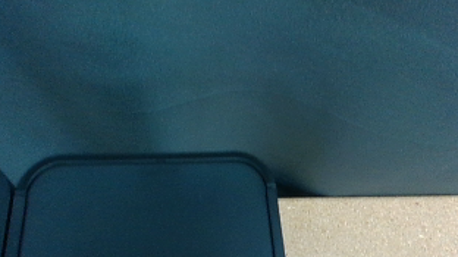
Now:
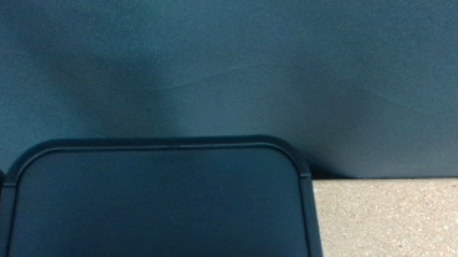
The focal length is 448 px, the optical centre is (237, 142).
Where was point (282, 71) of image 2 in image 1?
[256, 96]
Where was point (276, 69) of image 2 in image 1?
[251, 95]
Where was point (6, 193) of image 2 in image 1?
[16, 198]
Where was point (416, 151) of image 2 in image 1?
[379, 170]
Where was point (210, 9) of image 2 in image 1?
[192, 42]
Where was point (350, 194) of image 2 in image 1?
[321, 211]
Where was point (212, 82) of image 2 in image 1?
[193, 106]
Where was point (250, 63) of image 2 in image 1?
[227, 89]
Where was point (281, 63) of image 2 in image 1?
[255, 90]
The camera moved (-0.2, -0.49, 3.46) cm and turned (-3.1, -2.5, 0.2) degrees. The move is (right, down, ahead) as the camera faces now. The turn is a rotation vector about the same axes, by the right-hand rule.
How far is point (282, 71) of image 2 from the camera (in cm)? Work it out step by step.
Match in image 1: (256, 96)
Lens distortion: small
Corrected for the turn = (256, 96) rotated by (3.1, 2.5, -0.2) degrees = (276, 71)
Disparity in x = 276 - 282 = -6 px, too small to triangulate
Depth by eye ≈ 33.6 cm
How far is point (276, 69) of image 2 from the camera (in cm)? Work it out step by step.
Match in image 1: (251, 95)
Lens distortion: small
Corrected for the turn = (251, 95) rotated by (3.1, 2.5, -0.2) degrees = (271, 70)
Disparity in x = 271 - 276 = -5 px, too small to triangulate
Depth by eye ≈ 33.4 cm
